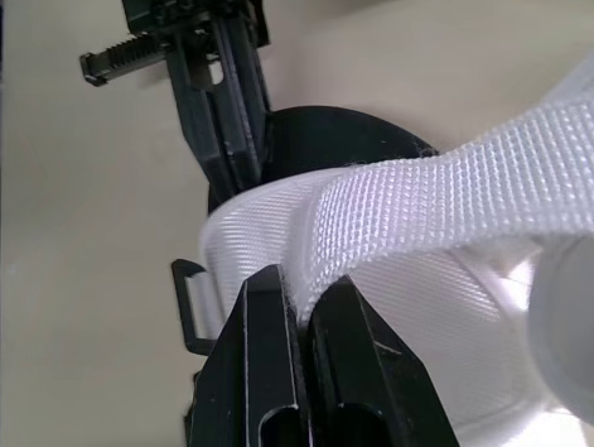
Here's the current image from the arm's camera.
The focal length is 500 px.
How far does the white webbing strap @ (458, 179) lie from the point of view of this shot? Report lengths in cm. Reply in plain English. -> Somewhere near 7.1 cm.
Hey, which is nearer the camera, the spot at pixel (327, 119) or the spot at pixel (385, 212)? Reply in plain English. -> That's the spot at pixel (385, 212).
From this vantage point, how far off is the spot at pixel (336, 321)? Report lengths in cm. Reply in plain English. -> Close to 7.1 cm.
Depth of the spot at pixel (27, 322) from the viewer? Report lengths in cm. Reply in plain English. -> Somewhere near 21.0 cm.
